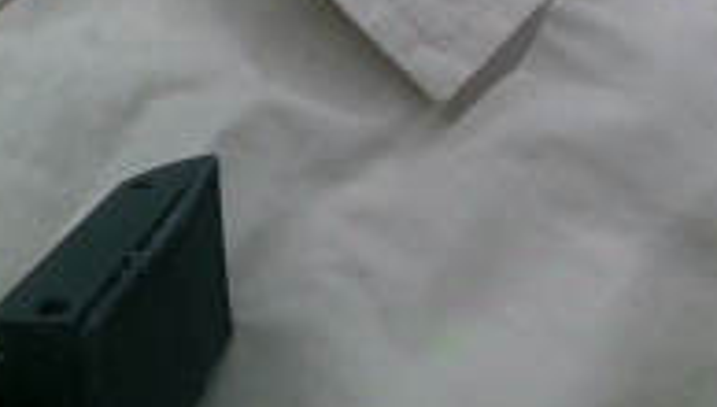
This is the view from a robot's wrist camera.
1. Estimate depth: point x=145, y=279. (Unit: cm)
It's roughly 7.3 cm from the lens.
2. How far back from the lens is point x=312, y=31 (cm)?
I'd say 12.0 cm.
3. What is the depth value of point x=5, y=49 (cm)?
11.9 cm or so.
4. Say whether point x=352, y=179 is located less than 25 cm from the camera that shot this. True or false?
True
5. Under 17 cm from the camera, point x=352, y=345? True or false?
True
